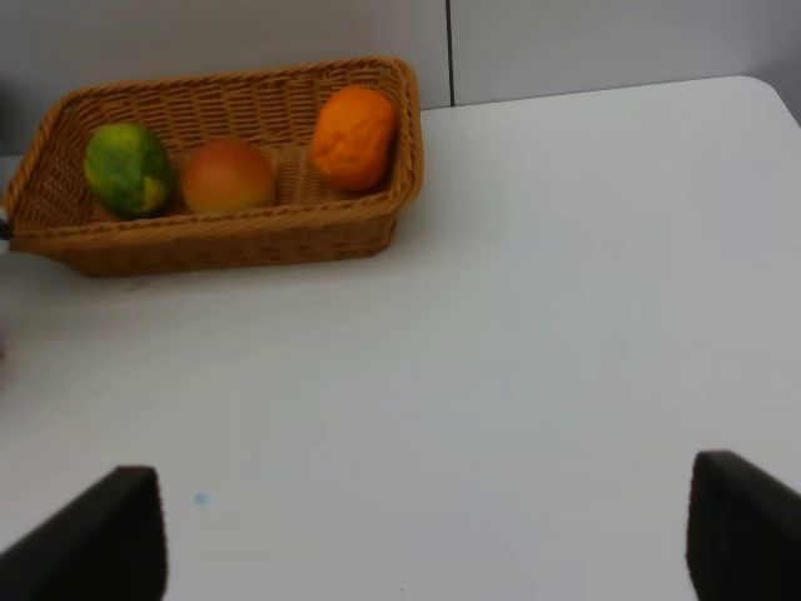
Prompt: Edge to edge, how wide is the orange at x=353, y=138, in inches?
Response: About 2.3 in.

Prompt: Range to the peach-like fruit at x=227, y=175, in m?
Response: About 0.535 m.

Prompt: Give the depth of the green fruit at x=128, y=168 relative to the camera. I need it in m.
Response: About 0.534 m.

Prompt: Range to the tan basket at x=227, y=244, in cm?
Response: About 51.8 cm.

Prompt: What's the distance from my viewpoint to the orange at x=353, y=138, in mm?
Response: About 528 mm.

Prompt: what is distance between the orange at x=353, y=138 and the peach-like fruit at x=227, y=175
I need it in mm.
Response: About 93 mm.

